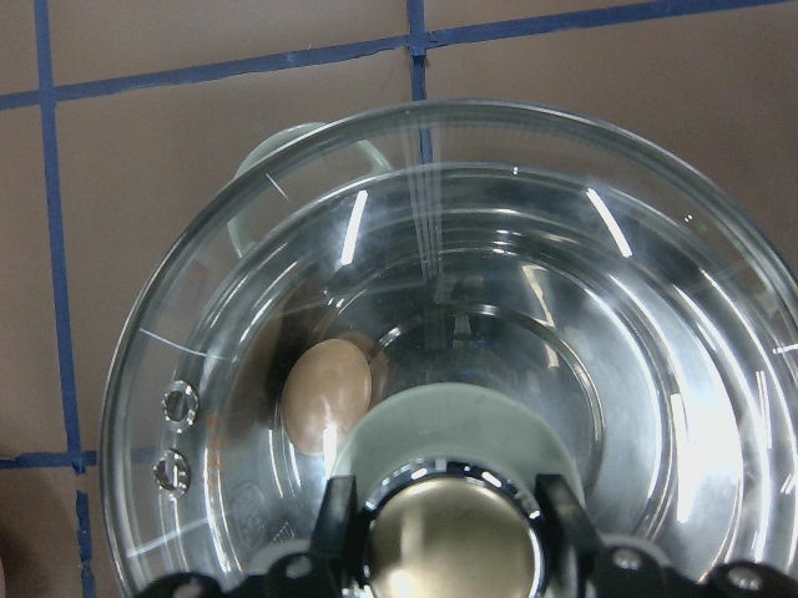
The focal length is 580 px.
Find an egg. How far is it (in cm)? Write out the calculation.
Position in the image: (328, 385)
Edge pixels: (289, 438), (361, 350)
Apparent size = √((361 - 289)² + (438 - 350)²) = 114 px
Actual size ≈ 5.3 cm
Distance from the camera = focal length × actual size / apparent size = 580 × 5.3 / 114 = 27.0 cm
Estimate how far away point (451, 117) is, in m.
0.201
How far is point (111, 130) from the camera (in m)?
0.373
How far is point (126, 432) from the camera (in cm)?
20.8
